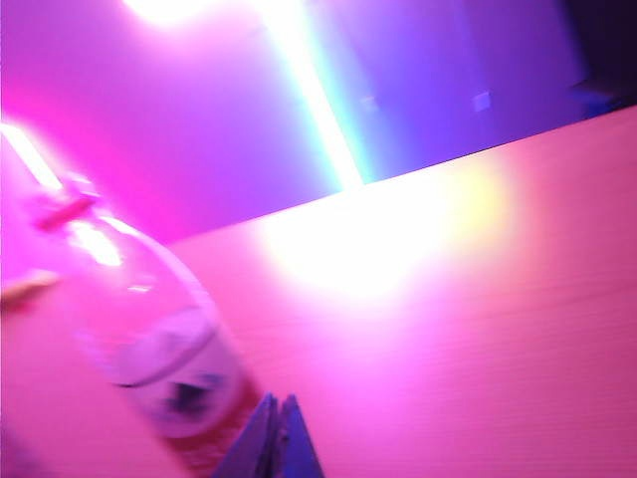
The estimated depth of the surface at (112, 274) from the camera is 22.9 centimetres.
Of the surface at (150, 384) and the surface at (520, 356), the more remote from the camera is the surface at (520, 356).
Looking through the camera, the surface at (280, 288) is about 56.1 centimetres away.
